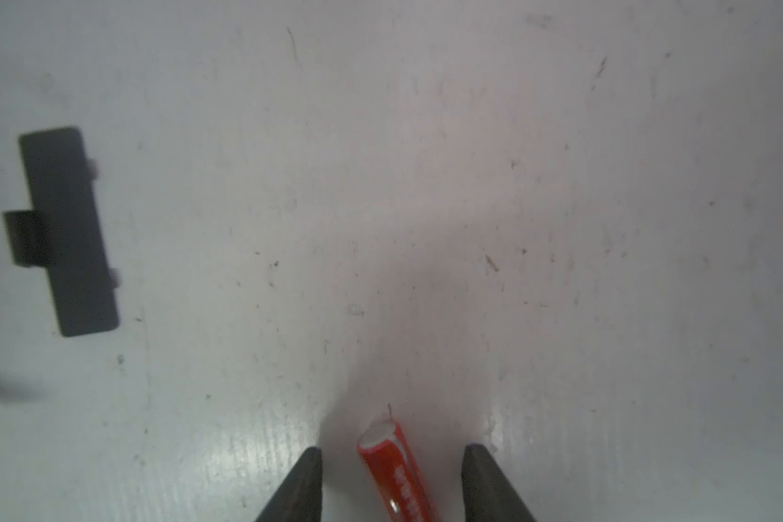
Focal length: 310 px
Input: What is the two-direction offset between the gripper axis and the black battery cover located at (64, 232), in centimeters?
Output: 9.2 cm to the left / 5.9 cm up
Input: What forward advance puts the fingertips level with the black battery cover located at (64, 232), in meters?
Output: Approx. 0.025 m
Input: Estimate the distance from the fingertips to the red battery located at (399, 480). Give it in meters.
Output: Approx. 0.011 m
